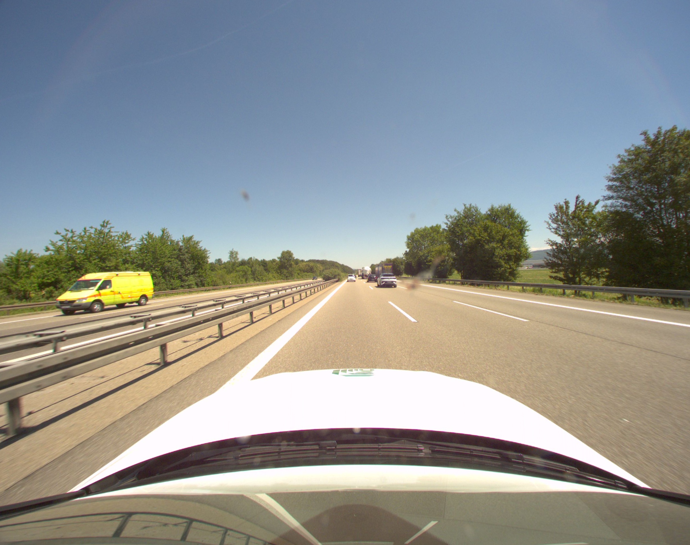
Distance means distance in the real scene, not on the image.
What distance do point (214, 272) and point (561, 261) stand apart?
53500 mm

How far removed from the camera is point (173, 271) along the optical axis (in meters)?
35.9

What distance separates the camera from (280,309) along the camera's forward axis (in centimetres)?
1179

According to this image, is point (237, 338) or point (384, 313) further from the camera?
point (384, 313)

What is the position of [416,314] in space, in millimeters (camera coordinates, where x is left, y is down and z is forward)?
(-2450, 1585, 9463)

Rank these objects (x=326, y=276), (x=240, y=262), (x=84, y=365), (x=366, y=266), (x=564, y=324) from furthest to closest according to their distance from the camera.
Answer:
(x=366, y=266) > (x=240, y=262) > (x=326, y=276) > (x=564, y=324) > (x=84, y=365)

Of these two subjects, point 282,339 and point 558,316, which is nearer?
point 282,339

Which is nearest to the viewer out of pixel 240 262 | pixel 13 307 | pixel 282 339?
pixel 282 339

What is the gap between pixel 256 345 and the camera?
5.63m

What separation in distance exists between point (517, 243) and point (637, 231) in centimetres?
1607

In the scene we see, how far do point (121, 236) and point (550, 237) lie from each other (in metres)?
43.6

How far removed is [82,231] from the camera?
84.4 feet

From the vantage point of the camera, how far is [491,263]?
32669mm

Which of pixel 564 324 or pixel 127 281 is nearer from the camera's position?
pixel 564 324

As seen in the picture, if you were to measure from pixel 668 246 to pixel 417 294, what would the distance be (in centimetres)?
1425

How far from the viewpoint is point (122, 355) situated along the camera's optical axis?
11.3 ft

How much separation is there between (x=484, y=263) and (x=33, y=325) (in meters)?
38.4

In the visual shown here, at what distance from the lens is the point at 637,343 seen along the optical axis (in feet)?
17.6

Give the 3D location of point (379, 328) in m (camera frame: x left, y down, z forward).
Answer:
(-0.81, 1.56, 7.13)

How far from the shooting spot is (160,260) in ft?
110

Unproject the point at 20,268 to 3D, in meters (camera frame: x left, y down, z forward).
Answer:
(25.92, -0.23, 20.30)

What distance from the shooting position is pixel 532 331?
651 cm

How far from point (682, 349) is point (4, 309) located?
3060cm
